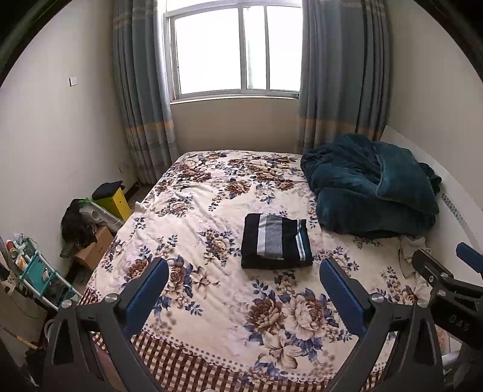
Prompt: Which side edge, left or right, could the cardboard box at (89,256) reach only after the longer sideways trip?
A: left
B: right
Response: B

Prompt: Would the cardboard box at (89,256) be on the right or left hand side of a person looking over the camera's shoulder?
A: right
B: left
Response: B

